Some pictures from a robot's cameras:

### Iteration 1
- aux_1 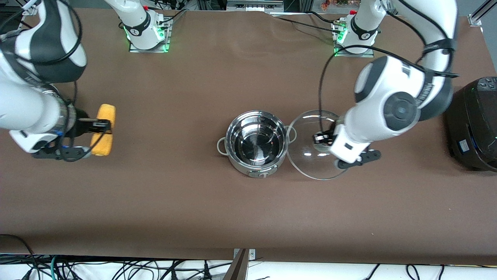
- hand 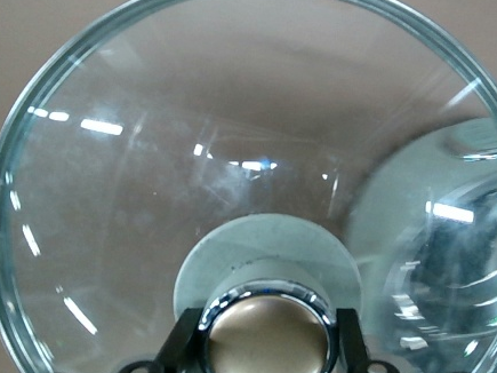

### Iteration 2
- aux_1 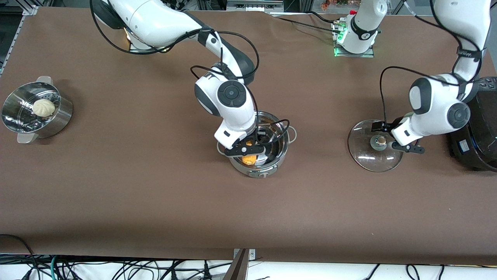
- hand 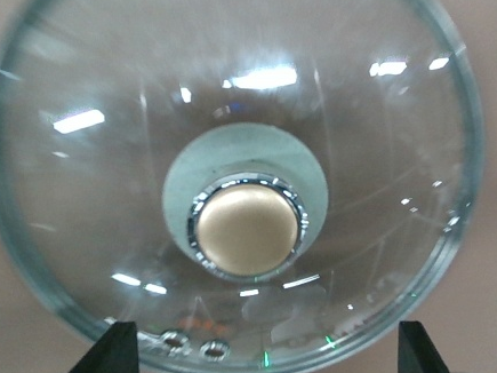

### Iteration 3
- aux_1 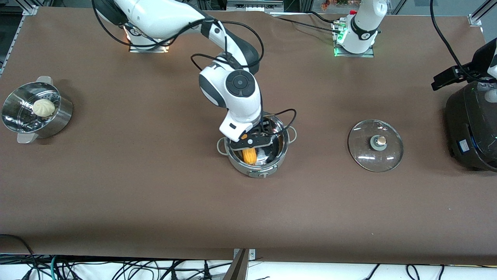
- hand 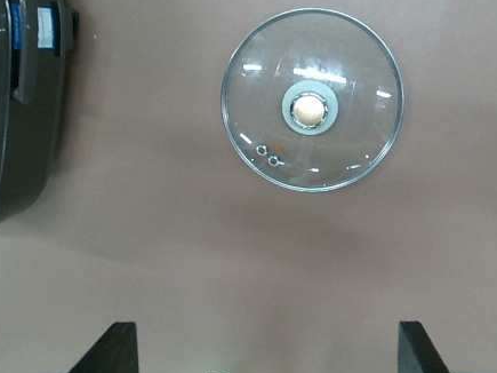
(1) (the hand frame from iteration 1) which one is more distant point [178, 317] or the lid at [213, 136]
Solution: The lid at [213, 136]
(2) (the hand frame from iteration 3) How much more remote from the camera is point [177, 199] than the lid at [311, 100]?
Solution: 12.5 cm
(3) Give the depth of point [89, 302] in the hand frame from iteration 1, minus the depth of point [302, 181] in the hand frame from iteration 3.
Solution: -37.2 cm
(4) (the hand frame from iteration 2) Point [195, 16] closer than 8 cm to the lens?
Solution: Nope
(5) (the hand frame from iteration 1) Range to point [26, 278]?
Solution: 21.5 cm
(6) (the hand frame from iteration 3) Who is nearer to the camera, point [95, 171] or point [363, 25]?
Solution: Point [363, 25]
